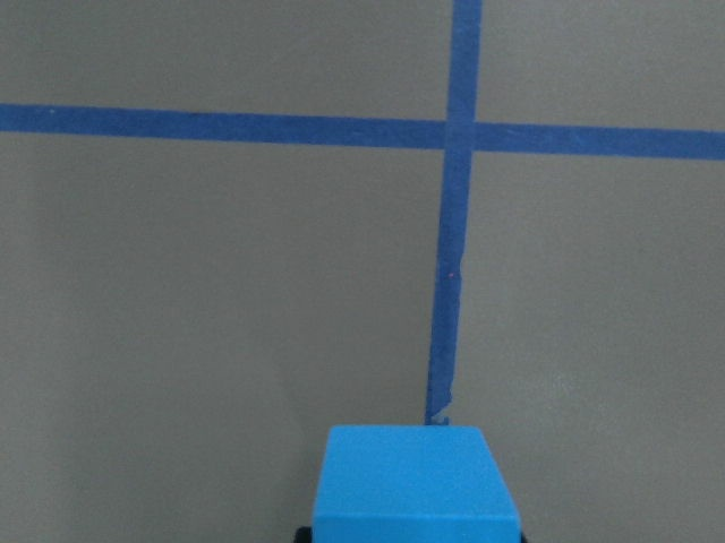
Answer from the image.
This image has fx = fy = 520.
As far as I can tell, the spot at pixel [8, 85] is 7.5 inches from the camera.
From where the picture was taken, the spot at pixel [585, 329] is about 7.8 inches away.
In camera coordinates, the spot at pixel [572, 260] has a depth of 7.6 inches.
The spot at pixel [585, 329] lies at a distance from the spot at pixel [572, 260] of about 1.1 inches.
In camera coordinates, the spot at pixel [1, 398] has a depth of 8.3 inches.
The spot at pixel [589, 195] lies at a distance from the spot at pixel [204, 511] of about 7.7 inches.
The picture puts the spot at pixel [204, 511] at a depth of 8.4 inches.
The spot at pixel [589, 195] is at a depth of 7.5 inches.
